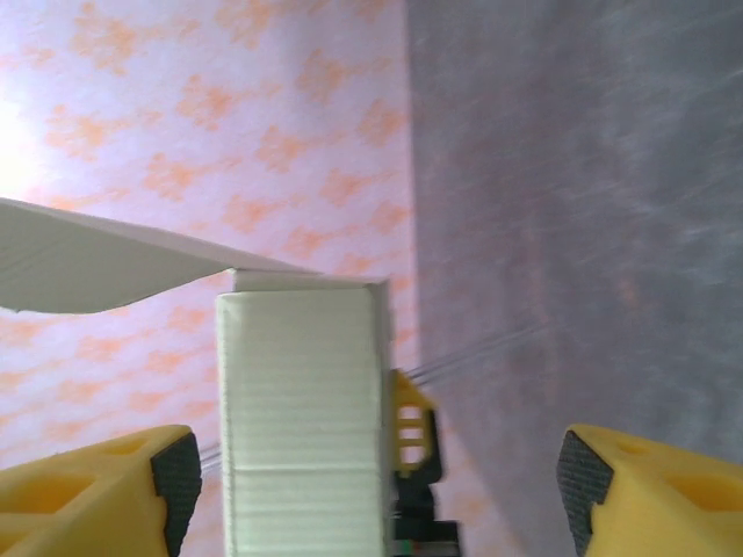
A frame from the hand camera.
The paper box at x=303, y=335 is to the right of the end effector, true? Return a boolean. false
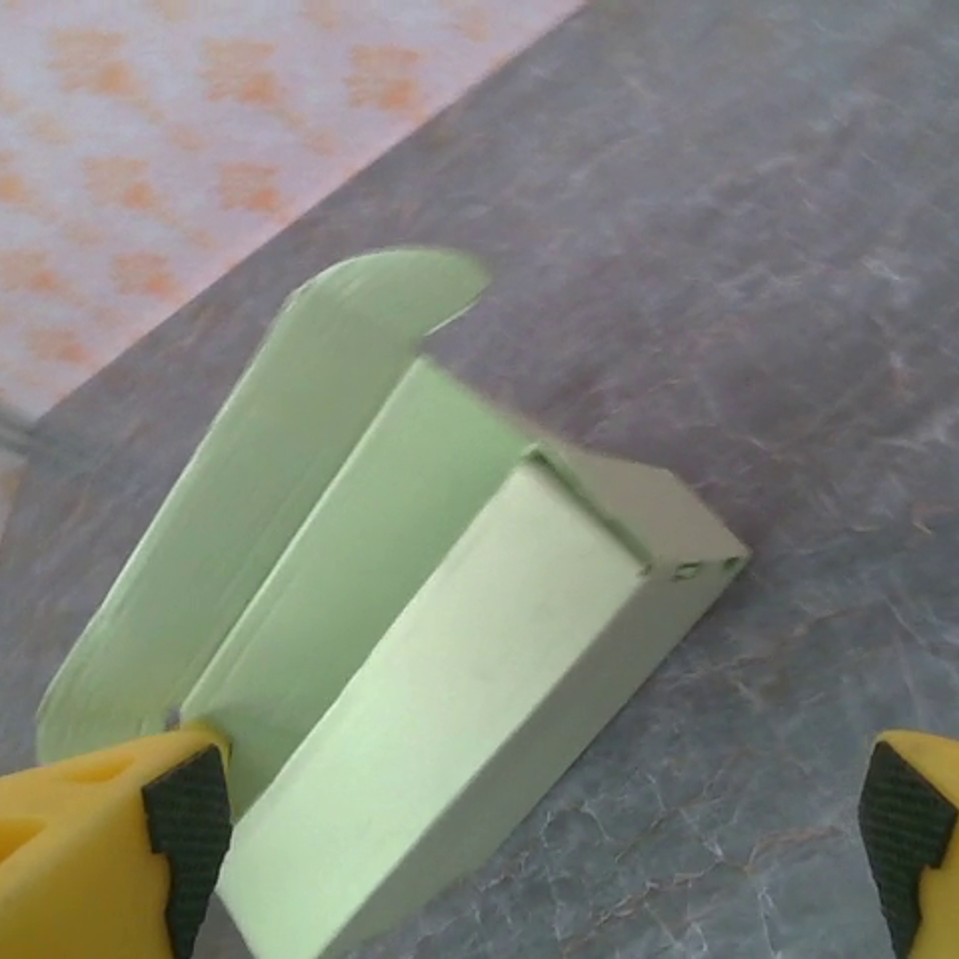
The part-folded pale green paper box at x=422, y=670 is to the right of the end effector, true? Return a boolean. false
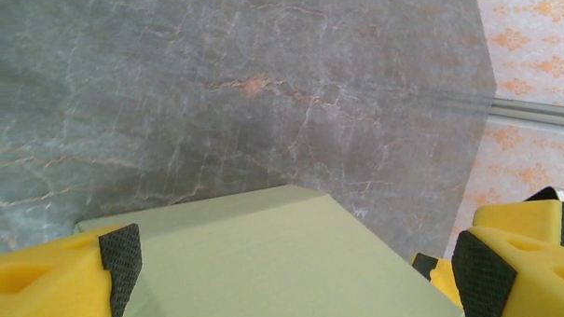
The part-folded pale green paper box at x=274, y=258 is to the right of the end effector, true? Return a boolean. false
